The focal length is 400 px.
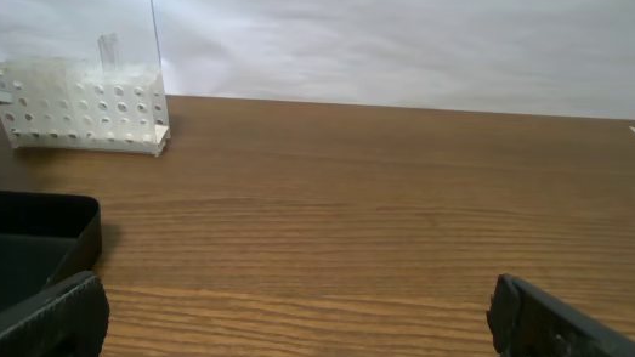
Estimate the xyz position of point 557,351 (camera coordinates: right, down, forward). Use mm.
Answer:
(45, 33, 77)

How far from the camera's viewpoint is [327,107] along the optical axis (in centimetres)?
62.1

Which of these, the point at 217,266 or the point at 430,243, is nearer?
the point at 217,266

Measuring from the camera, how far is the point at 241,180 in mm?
436

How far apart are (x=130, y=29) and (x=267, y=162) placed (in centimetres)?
30.3

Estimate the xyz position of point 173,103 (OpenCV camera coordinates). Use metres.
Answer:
(-0.218, -0.112, 0.587)

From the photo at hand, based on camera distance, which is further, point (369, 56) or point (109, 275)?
point (369, 56)

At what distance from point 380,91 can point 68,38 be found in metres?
0.475

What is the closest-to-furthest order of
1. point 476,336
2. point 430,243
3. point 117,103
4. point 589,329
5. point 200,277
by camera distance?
point 589,329 < point 476,336 < point 200,277 < point 430,243 < point 117,103

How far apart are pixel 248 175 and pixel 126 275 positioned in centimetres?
17.3

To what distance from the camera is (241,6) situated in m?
0.552

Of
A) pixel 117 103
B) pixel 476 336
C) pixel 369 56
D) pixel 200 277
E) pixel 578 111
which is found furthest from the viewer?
pixel 578 111

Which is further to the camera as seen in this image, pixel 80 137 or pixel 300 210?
pixel 80 137

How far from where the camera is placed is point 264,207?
401 mm

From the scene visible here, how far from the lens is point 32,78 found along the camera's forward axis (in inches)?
16.31

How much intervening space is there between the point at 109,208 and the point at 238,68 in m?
0.308

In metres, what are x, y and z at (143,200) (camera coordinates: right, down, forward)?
(-0.175, 0.023, 0.391)

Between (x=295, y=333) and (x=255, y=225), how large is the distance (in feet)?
0.402

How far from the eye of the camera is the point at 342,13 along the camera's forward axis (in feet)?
1.841

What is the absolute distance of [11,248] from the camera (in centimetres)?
32.2

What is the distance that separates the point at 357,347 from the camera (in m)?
0.279

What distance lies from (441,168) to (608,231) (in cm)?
17.6

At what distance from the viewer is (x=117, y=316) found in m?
0.279
